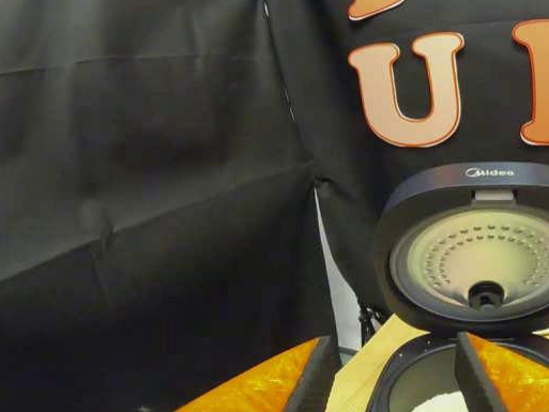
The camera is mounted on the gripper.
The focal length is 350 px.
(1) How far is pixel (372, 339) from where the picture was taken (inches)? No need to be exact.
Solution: 26 inches
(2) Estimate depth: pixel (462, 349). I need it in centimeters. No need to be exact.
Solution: 11 centimeters
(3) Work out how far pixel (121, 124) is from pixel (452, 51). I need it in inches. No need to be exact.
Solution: 30 inches
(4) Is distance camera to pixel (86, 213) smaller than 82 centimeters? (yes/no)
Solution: yes
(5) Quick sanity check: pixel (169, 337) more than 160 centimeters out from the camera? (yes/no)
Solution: no
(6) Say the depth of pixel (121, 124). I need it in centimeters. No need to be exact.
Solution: 68 centimeters
